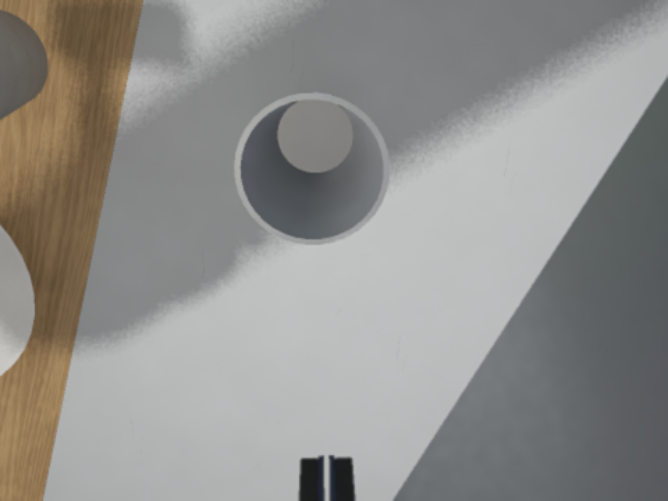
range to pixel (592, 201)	113 centimeters.
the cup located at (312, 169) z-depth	39 centimeters.
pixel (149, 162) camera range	39 centimeters.
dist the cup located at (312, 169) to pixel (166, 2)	13 centimeters.
